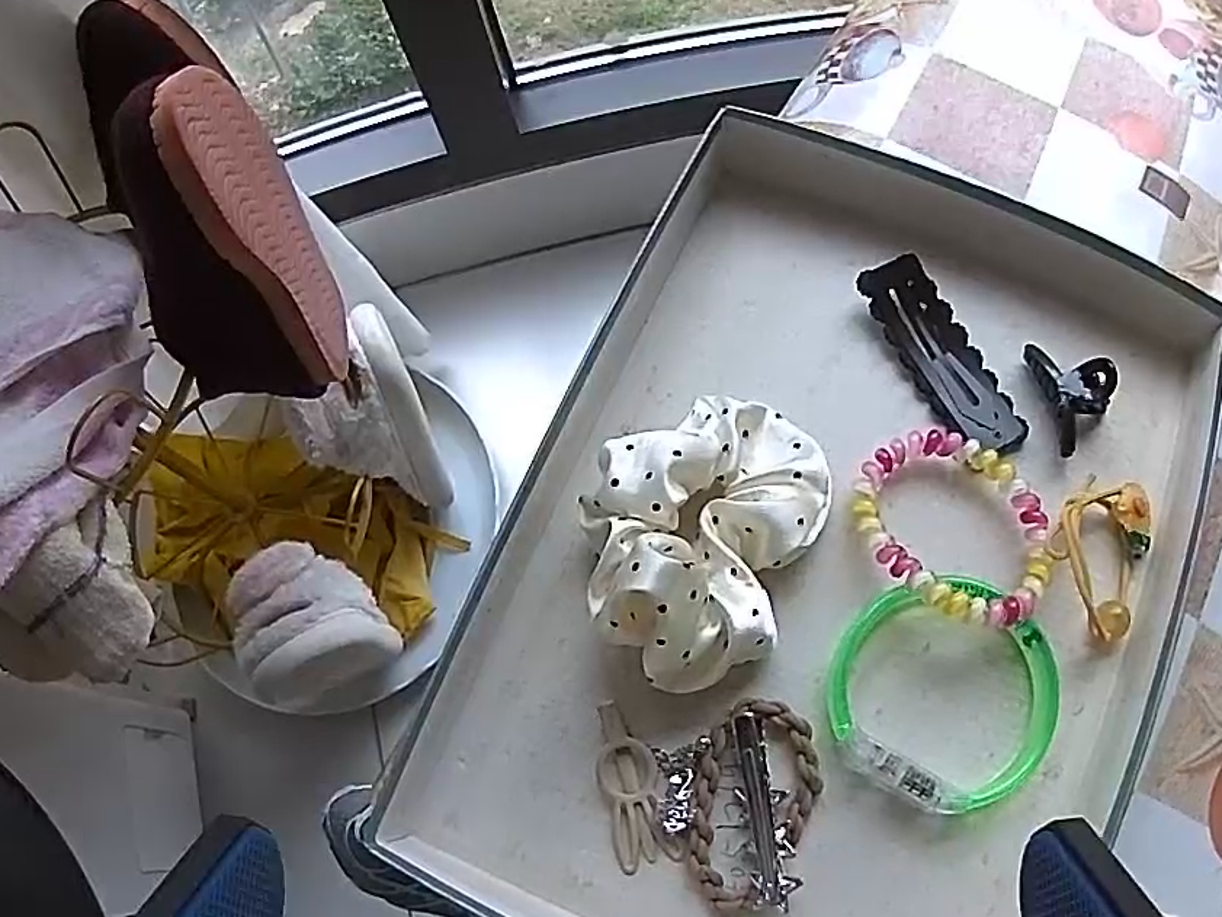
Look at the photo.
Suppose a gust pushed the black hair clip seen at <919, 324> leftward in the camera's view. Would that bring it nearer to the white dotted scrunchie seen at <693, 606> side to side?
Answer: Yes.
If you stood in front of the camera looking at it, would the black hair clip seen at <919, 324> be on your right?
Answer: No.
